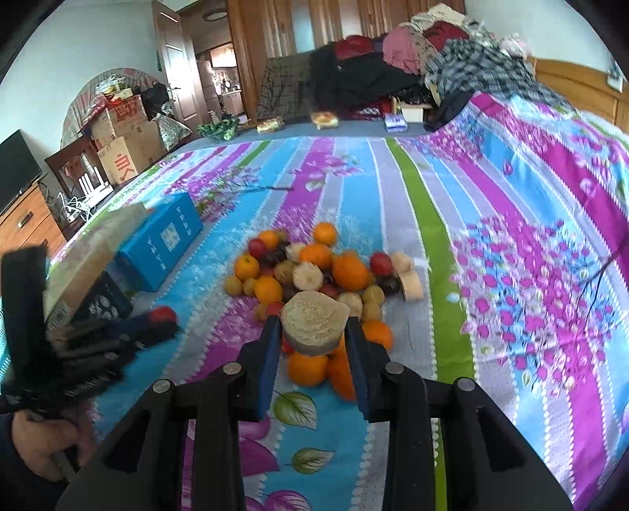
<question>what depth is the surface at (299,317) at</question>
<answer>about 0.109 metres</answer>
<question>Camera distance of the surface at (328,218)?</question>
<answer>about 0.408 metres</answer>
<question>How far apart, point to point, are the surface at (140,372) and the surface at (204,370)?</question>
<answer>about 0.094 metres</answer>
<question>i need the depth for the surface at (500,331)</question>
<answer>about 0.209 metres</answer>
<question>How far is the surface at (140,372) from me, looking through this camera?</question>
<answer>about 0.214 metres</answer>
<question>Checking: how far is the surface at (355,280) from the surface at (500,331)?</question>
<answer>about 0.187 metres</answer>
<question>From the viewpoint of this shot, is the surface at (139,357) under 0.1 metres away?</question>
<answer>nope</answer>
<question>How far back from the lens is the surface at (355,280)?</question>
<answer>about 0.264 metres</answer>
